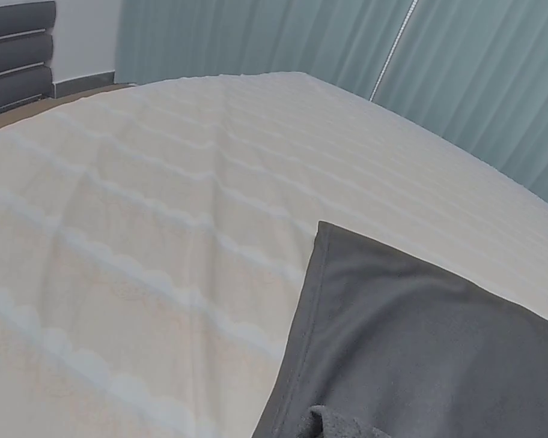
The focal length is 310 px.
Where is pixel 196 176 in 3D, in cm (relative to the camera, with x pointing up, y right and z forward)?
(4.9, -8.7, 36.1)

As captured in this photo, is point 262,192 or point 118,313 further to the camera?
point 262,192

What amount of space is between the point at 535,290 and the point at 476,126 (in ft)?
4.25

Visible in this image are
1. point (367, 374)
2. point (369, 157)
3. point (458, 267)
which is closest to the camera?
point (367, 374)

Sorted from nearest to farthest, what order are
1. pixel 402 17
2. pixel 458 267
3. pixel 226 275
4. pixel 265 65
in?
pixel 226 275 < pixel 458 267 < pixel 402 17 < pixel 265 65

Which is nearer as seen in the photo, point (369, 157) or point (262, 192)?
point (262, 192)

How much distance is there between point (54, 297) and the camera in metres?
0.19

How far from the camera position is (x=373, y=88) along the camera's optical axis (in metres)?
1.51

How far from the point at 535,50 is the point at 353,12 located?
34.38 inches

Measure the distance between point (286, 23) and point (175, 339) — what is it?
5.722 feet

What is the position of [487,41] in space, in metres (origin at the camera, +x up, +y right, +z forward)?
(0.893, 0.926, 1.201)

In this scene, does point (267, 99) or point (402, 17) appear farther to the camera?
point (402, 17)

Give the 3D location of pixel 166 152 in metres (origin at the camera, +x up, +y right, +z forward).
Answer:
(0.085, -0.134, 0.397)

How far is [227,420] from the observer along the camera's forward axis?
151 millimetres

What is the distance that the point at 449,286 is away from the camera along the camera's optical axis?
29.6 cm

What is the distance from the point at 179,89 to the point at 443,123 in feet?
4.25

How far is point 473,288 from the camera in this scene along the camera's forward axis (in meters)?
0.31

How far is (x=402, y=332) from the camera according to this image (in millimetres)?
227

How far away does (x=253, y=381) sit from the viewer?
175 millimetres

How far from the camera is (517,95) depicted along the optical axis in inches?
48.67

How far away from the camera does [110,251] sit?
0.24 meters

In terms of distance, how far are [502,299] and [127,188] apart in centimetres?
44.4

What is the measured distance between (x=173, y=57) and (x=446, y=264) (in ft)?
6.79
